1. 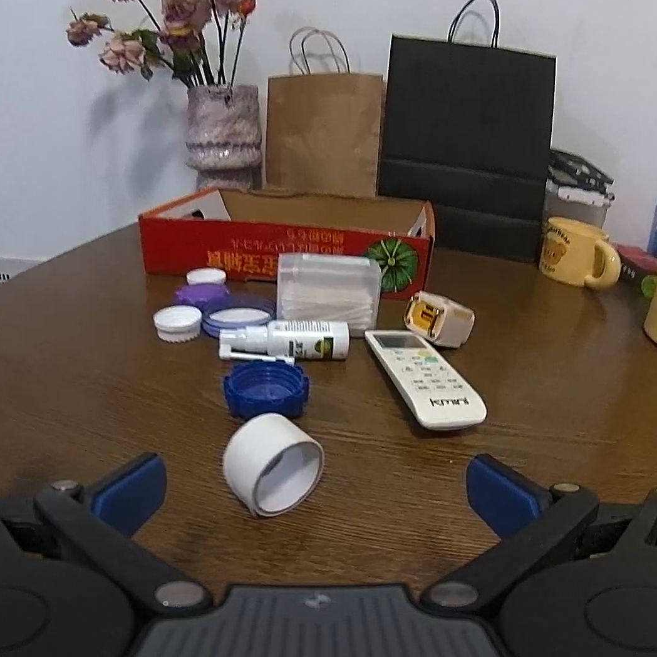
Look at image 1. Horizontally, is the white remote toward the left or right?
Right.
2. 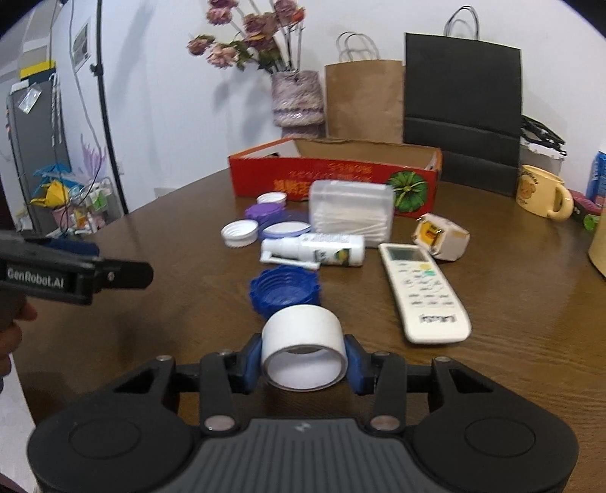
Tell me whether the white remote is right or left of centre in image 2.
Right.
